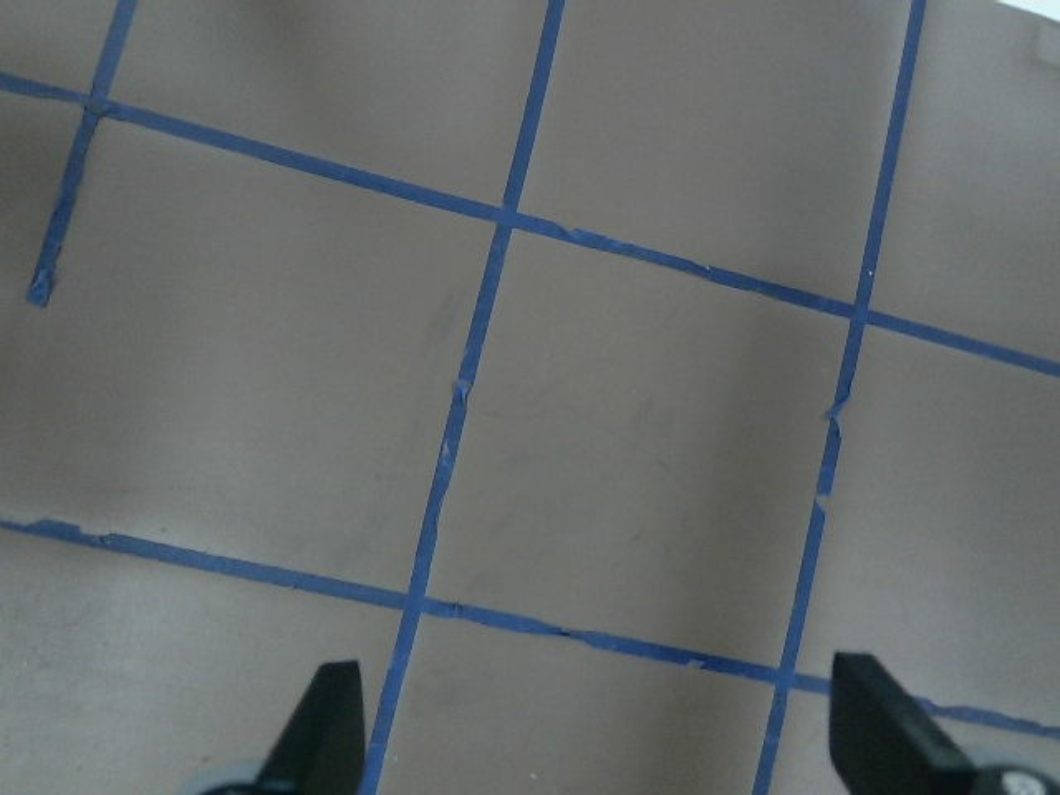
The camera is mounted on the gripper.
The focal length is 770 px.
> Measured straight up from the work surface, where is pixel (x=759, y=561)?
about 0.000 meters
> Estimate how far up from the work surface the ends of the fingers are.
about 0.306 meters
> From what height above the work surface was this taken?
about 0.464 meters
